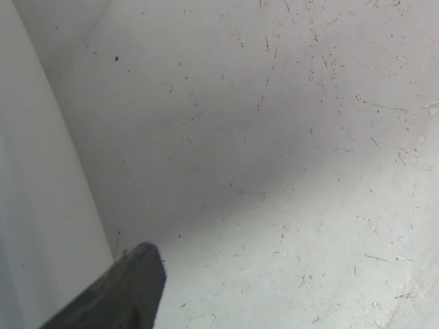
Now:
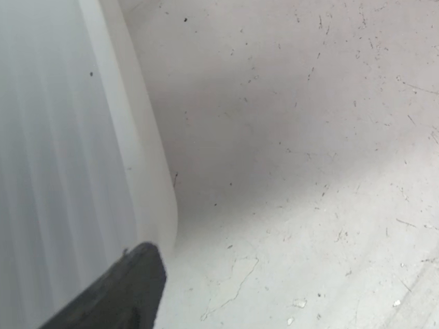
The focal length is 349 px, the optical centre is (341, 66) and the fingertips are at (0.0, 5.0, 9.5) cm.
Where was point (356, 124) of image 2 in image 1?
[313, 154]
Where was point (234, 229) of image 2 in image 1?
[186, 285]
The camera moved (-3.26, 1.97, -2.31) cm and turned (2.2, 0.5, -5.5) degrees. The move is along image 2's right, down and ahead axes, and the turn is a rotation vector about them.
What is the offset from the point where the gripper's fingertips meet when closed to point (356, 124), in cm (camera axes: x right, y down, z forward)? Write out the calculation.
In image 1: (313, 154)
Lens distortion: small
With the camera's turn undone = (313, 154) rotated by (-2.2, -0.5, 5.5) degrees = (301, 165)
Parallax in x = 301 − 356 = -55 px
Pixels from centre = 301 − 341 = -40 px
Depth = (focal length × move right − pixels from centre × move ahead) / parallax = (349 × (-3.26) − (-40) × (-2.31)) / (-55) = (-1137.74 − 92.4) / (-55) = -1230.14 / (-55) = 22.4 cm
Right of the camera ≈ 1.0 cm
Down from the camera ≈ 3.5 cm
Offset = (right, down, depth) − fingertips = (1.0, 3.5, 22.4) − (0.0, 5.0, 9.5) = (1.0, -1.5, 12.9) cm
Between the fingers? no
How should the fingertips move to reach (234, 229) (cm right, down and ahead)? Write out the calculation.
In image 1: (186, 285)
Lens distortion: small
With the camera's turn undone = (186, 285) rotated by (-2.2, -0.5, 5.5) degrees = (157, 288)
Parallax in x = 157 − 234 = -77 px
Pixels from centre = 157 − 341 = -184 px
Depth = (focal length × move right − pixels from centre × move ahead) / parallax = (349 × (-3.26) − (-184) × (-2.31)) / (-77) = (-1137.74 − 425.04) / (-77) = -1562.78 / (-77) = 20.3 cm
Right of the camera ≈ -6.2 cm
Down from the camera ≈ 8.9 cm
Offset = (right, down, depth) − fingertips = (-6.2, 8.9, 20.3) − (0.0, 5.0, 9.5) = (-6.2, 3.9, 10.8) cm
Between the fingers? no
